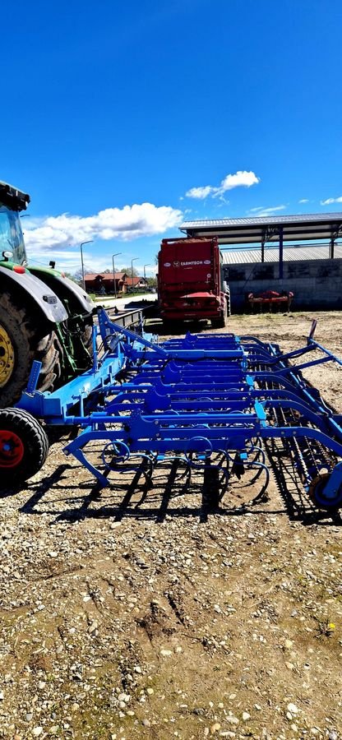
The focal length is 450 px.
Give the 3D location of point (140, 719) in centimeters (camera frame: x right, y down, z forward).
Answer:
(-12, 136, 174)

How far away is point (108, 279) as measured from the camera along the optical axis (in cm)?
6719

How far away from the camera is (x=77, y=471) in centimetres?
395

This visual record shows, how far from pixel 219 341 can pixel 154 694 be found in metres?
4.97

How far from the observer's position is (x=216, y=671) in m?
1.94

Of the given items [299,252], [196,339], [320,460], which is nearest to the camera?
[320,460]

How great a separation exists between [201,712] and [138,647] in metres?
0.42

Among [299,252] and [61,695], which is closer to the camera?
[61,695]

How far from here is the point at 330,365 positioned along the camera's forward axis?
7.91m

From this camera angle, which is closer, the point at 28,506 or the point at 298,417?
the point at 28,506

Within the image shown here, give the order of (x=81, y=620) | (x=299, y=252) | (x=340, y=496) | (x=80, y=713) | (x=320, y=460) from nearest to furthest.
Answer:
(x=80, y=713)
(x=81, y=620)
(x=340, y=496)
(x=320, y=460)
(x=299, y=252)

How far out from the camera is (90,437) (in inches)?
134

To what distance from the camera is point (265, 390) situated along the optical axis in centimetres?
382

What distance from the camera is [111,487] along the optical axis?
361 cm

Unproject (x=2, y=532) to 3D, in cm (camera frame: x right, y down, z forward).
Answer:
(-114, 109, 301)

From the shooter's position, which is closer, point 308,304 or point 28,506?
point 28,506

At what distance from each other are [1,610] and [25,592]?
15 centimetres

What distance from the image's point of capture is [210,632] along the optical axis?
2.15 metres

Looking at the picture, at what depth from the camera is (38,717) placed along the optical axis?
1.76m

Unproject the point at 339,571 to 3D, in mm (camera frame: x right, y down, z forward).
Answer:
(951, 1137, 2520)

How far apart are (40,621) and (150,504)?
122 centimetres

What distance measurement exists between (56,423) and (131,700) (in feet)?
7.52

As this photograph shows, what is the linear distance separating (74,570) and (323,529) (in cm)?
160
